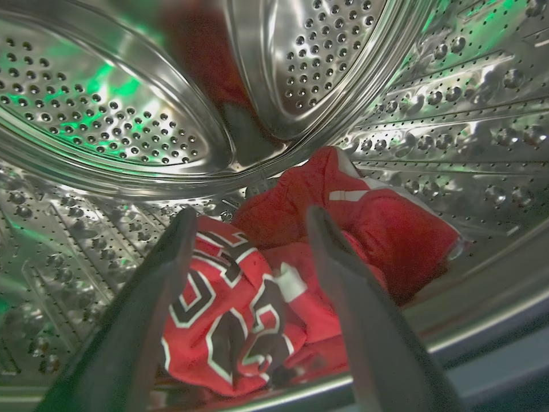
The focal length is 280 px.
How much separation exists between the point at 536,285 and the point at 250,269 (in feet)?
0.432

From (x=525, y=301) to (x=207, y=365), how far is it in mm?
148

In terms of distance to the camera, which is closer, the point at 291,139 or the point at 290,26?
the point at 290,26

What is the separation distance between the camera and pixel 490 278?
5.39 inches

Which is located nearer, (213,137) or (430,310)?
(430,310)

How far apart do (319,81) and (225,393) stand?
0.346m

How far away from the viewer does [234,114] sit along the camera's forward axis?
368 millimetres

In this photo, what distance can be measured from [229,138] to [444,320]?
32.5 centimetres

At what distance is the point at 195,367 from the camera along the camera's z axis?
0.478 ft

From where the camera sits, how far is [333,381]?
144 millimetres

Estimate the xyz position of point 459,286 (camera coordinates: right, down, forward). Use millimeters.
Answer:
(93, 41, 146)

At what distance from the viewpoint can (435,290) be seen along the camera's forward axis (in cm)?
15.8

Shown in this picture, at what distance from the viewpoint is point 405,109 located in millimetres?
335

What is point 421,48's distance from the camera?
319mm

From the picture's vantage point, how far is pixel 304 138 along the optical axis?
403 mm

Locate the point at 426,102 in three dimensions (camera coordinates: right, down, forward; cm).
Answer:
(16.8, -11.4, 31.6)

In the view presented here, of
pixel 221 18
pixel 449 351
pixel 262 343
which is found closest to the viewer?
pixel 449 351
